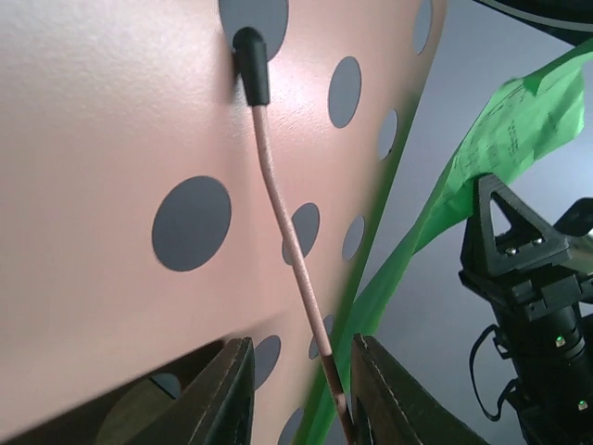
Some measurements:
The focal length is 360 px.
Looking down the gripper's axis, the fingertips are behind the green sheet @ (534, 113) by 196 mm.
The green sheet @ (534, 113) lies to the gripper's right.
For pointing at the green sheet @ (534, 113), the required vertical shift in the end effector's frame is up.
